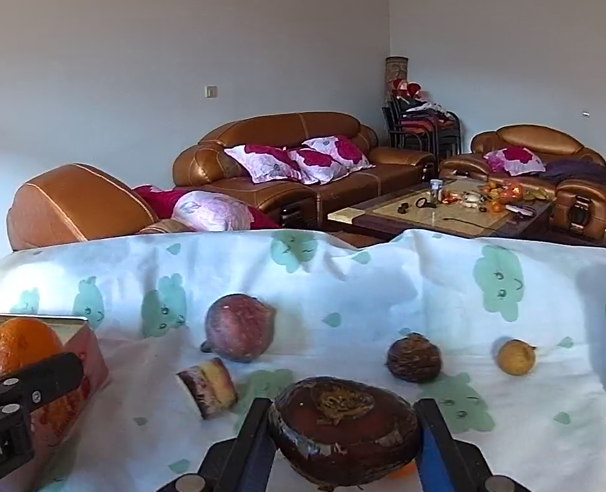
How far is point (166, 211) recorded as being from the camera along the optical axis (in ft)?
4.778

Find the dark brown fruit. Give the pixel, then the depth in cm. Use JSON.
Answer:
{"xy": [343, 431], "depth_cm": 9.0}

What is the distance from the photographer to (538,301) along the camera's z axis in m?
0.275

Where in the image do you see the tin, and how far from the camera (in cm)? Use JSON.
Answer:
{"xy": [79, 324], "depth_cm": 26.9}

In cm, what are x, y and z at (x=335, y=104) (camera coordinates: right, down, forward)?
(29.6, -142.1, 377.9)

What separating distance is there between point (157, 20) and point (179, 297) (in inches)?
107.64

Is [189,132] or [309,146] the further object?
[309,146]

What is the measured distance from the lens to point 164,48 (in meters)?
2.417

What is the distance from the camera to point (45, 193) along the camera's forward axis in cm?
116.8

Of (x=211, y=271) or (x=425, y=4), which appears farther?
(x=425, y=4)

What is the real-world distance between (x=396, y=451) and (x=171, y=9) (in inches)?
119.71

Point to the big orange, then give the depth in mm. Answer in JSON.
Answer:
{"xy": [21, 347], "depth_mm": 144}

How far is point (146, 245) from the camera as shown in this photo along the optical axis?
0.361 metres

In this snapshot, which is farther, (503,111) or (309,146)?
(503,111)

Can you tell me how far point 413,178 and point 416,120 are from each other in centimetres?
95.2

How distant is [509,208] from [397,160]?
5.629 ft

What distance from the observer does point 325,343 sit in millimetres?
295

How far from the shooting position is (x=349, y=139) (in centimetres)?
352.5

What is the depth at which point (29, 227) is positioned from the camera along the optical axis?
1.358 metres

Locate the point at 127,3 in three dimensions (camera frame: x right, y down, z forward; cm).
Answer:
(-119.3, -166.7, 211.1)
